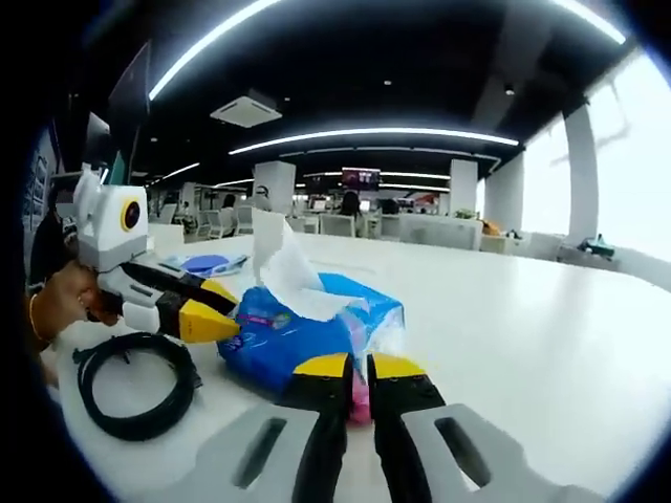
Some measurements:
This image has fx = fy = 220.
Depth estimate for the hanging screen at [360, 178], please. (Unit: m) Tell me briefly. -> Around 3.27 meters.
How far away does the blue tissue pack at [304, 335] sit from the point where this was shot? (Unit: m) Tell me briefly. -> Estimated at 0.14 meters.
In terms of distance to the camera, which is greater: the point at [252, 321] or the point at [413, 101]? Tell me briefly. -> The point at [413, 101] is deeper.
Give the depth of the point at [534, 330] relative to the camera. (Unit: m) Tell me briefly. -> Roughly 0.22 meters.
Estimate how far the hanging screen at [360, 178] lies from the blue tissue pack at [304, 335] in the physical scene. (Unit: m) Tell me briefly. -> ~3.36 meters
